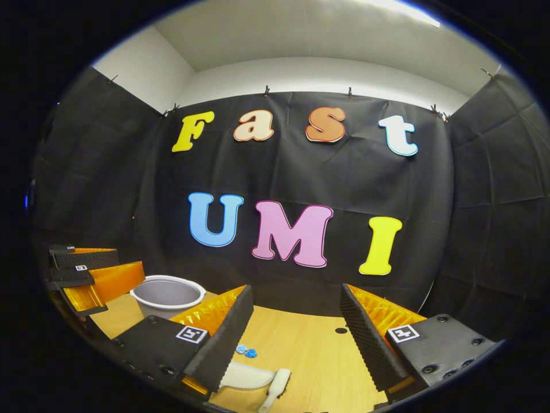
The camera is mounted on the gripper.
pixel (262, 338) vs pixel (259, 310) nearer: pixel (262, 338)
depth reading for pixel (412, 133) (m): 0.849
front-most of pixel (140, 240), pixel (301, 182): pixel (301, 182)
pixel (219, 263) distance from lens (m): 0.837
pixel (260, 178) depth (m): 0.874
